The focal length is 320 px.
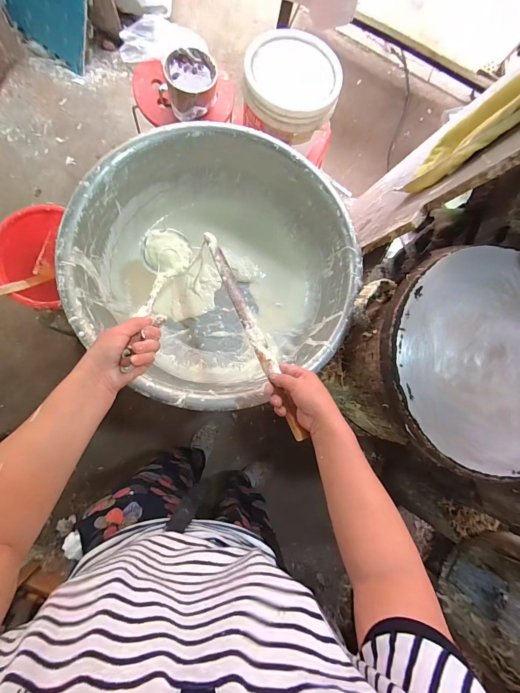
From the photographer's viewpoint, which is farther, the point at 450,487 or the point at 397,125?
the point at 397,125

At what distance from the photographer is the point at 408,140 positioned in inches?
64.69

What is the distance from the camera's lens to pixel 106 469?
1193mm

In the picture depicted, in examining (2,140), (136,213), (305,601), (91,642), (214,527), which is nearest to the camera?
(91,642)

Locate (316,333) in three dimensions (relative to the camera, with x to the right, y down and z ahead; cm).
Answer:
(12.9, -3.1, 72.5)

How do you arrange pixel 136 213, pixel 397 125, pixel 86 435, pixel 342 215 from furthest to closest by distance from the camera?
pixel 397 125
pixel 136 213
pixel 342 215
pixel 86 435

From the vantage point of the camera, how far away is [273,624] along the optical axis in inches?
10.03

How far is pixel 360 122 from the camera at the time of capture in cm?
160.1

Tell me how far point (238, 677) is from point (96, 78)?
2.018m

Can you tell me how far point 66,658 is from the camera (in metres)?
0.197

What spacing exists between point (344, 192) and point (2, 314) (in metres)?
1.558

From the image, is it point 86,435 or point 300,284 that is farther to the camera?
point 300,284

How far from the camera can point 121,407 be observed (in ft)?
3.908

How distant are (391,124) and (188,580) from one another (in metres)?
2.035

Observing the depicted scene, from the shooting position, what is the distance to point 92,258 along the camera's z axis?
0.656 metres

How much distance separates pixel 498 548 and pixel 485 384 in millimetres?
712

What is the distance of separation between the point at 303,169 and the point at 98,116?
121.9cm

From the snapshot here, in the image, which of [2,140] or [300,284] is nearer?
[300,284]

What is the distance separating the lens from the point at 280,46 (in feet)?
2.485

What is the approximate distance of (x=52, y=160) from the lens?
4.372ft

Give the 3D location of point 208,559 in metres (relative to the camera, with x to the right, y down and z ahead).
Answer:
(-0.058, 0.238, 0.352)

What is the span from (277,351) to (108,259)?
0.440 metres

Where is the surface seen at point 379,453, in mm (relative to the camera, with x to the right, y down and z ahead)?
(497, 446, 1307)
